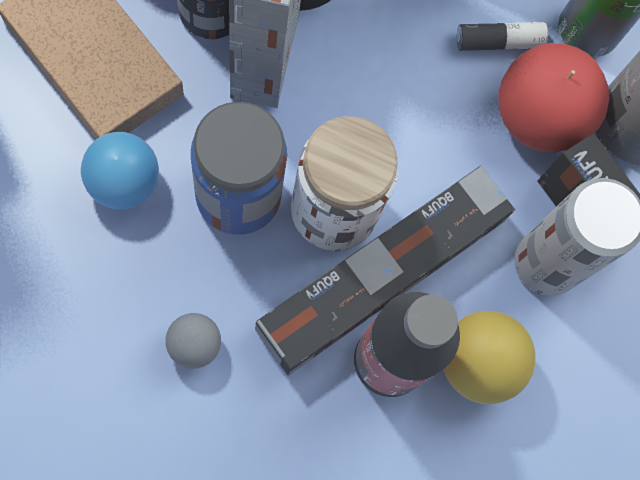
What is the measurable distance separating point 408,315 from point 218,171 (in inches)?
6.38

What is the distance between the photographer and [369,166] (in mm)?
669

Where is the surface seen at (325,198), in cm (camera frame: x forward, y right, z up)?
(66.5, 0.4, 2.7)

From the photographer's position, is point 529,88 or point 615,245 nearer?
point 615,245

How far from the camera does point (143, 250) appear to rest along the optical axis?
76.2cm

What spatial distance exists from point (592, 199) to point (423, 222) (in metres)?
0.135

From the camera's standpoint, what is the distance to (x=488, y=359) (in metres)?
0.696

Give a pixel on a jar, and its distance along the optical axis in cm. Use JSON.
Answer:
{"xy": [238, 167], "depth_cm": 66.3}

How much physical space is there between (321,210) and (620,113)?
0.252 meters

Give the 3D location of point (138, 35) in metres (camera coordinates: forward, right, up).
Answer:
(0.778, -0.139, 0.156)

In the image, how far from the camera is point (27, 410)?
725mm

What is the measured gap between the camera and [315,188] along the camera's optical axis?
66.4 centimetres

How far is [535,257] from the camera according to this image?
0.729 m

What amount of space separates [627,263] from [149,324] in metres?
0.370

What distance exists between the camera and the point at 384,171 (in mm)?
669

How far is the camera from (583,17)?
786 millimetres

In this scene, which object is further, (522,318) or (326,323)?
(522,318)

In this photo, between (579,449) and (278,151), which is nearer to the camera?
(278,151)
